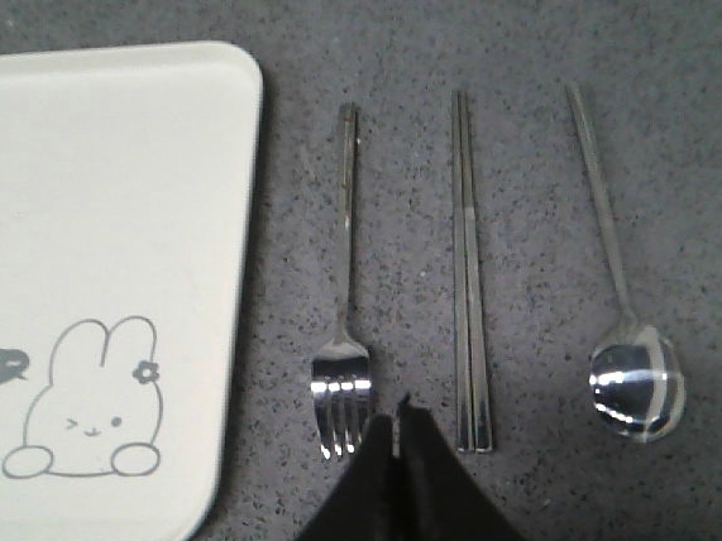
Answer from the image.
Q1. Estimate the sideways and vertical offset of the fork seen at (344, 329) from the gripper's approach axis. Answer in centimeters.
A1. left by 2.4 cm, down by 4.2 cm

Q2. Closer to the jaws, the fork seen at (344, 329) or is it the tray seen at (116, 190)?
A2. the fork

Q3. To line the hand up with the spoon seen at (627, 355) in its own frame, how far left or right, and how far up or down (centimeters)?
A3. right by 9.5 cm, down by 4.6 cm

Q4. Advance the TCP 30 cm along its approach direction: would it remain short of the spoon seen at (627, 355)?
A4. no

